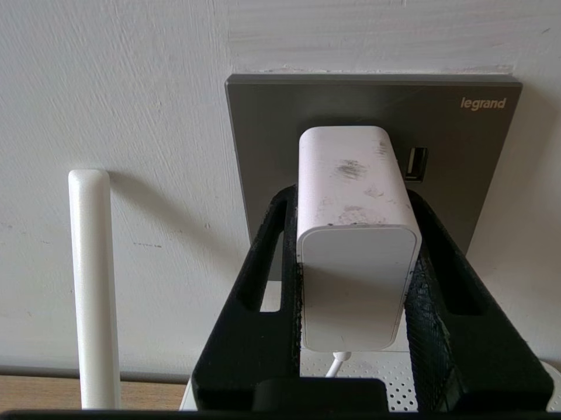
What's the distance between the wall socket at (456,151) and the adapter at (353,233)?
approx 2.3 inches

Which is the more faraway one, the wall socket at (456,151) or the adapter at (353,233)?
It's the wall socket.

what depth is the surface at (436,363) at
2.9 inches or so.

How far is it from the surface at (390,311) over to the surface at (375,122)?
approx 2.3 inches

Is the surface at (6,251) farther from the camera than the surface at (60,340)? (yes/no)
No.

